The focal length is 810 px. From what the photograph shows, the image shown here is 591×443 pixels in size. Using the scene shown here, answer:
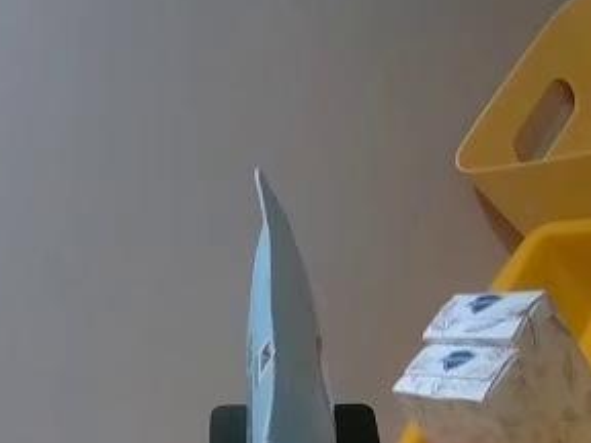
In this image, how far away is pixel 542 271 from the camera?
0.482m

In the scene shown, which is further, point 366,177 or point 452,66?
point 452,66

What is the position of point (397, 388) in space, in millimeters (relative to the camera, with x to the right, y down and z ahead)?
(50, 83, 399)

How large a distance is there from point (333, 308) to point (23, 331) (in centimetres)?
18.0

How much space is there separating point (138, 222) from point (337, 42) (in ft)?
0.554

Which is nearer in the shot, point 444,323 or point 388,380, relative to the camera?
point 444,323

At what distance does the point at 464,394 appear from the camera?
36.4cm

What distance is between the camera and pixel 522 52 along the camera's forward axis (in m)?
0.580

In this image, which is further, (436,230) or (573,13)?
(573,13)

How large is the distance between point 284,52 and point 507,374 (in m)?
0.220

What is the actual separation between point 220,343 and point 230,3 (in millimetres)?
187

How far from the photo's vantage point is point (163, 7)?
0.429 m

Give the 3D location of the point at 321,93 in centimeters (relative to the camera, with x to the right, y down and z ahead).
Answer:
(1.5, -7.4, 48.1)

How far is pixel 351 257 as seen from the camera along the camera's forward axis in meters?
0.485

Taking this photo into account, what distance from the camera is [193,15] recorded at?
0.439 metres

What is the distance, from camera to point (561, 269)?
48.9 cm

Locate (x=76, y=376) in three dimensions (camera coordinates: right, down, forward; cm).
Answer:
(-10.7, 7.6, 38.8)

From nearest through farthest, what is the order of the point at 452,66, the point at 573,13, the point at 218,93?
the point at 218,93 → the point at 452,66 → the point at 573,13

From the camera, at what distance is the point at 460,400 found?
0.364 m

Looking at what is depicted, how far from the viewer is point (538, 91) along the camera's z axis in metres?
0.578

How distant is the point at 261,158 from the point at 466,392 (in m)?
0.174

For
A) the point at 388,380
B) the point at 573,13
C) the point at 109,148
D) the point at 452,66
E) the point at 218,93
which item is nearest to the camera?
the point at 109,148

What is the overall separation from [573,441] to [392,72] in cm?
24.6
